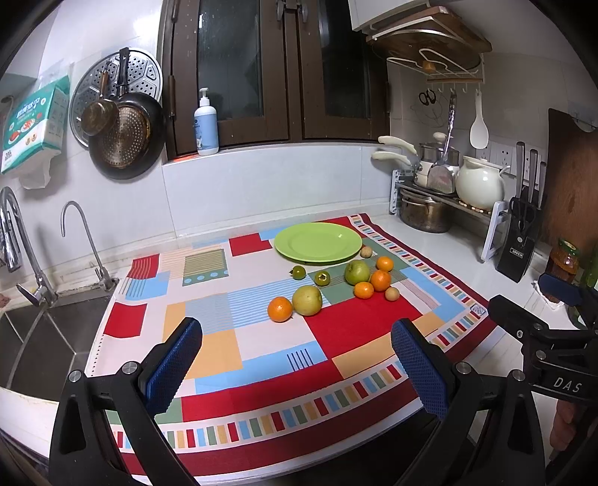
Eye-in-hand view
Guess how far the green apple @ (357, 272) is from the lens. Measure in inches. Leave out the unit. 16.2
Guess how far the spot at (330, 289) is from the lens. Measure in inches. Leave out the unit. 16.9
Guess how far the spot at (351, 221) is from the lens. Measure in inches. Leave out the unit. 27.5
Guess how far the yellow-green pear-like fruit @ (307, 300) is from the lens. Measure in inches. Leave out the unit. 13.7
